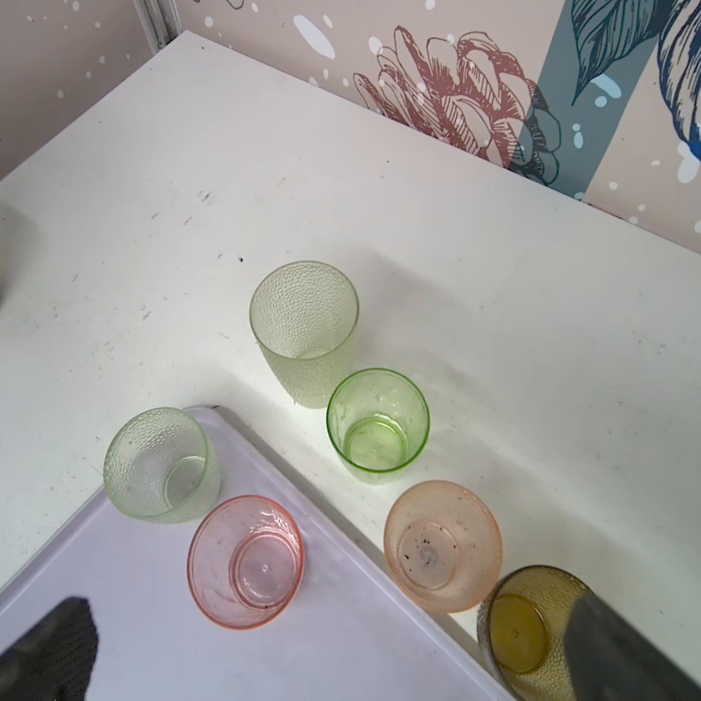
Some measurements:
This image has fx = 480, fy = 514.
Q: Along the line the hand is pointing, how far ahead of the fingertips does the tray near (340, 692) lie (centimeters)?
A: 13.5 cm
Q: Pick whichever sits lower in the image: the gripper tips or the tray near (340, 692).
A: the tray near (340, 692)
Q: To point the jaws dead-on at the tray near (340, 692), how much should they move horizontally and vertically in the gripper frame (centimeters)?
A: right by 0.9 cm, down by 26.4 cm
